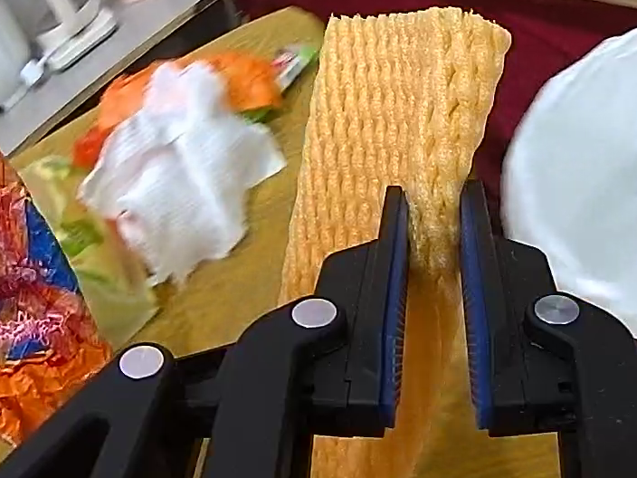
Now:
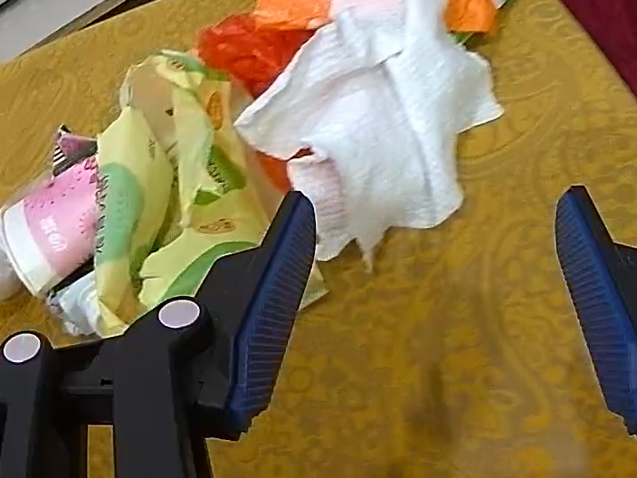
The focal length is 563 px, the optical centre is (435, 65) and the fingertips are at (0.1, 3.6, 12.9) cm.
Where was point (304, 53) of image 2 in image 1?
[110, 144]
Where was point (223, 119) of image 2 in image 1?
[75, 197]
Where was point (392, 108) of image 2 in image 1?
[185, 173]
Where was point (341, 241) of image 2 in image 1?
[161, 272]
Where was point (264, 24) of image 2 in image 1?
[103, 130]
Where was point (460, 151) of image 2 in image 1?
[250, 199]
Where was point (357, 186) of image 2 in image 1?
[155, 229]
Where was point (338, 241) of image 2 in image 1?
[159, 272]
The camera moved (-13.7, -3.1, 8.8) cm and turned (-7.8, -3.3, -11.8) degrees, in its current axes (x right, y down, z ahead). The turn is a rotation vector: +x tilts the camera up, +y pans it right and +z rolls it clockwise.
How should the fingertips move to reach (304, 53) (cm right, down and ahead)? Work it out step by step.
Match in image 1: (110, 144)
Lens distortion: too large to triangulate
Depth by eye ≈ 24.7 cm
Right of the camera ≈ -5.9 cm
Down from the camera ≈ -0.5 cm
From the fingertips = (right, down, depth) - fingertips = (-5.9, -0.5, 24.7) - (0.1, 3.6, 12.9) = (-6.0, -4.1, 11.8) cm
Is that point where the fingertips would close? no
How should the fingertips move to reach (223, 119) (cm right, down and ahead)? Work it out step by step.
Match in image 1: (75, 197)
Lens distortion: too large to triangulate
Depth by eye ≈ 25.0 cm
Right of the camera ≈ -9.9 cm
Down from the camera ≈ 2.5 cm
From the fingertips = (right, down, depth) - fingertips = (-9.9, 2.5, 25.0) - (0.1, 3.6, 12.9) = (-10.0, -1.1, 12.1) cm
Is that point where the fingertips would close? no
